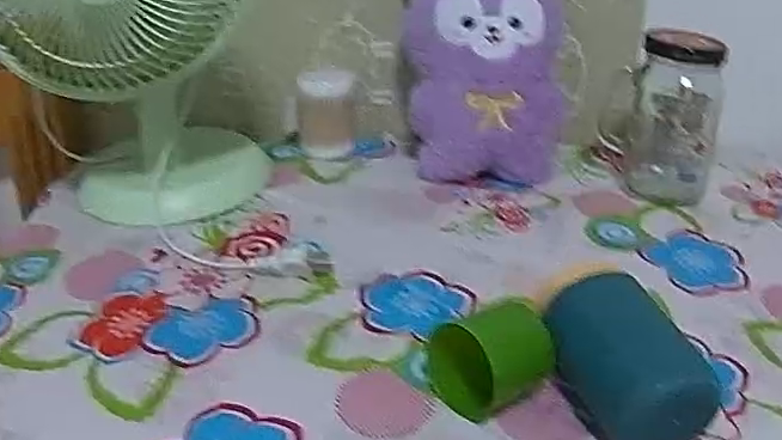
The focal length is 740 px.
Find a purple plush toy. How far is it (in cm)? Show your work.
Position in the image: (488, 71)
Edges: (405, 63), (560, 57)
Apparent size = sqrt((560 - 405)^2 + (63 - 57)^2) = 155 px
Physical size: about 13.6 cm
Depth = focal length * physical size / apparent size = 740 * 13.6 / 155 = 64.9 cm
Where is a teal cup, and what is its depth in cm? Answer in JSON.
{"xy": [629, 370], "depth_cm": 35.1}
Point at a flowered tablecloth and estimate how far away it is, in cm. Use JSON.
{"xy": [240, 370], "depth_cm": 41.3}
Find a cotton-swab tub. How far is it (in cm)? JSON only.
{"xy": [327, 112], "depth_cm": 66.2}
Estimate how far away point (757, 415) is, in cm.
39.0
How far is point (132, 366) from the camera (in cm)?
41.0
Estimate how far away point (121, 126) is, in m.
0.691
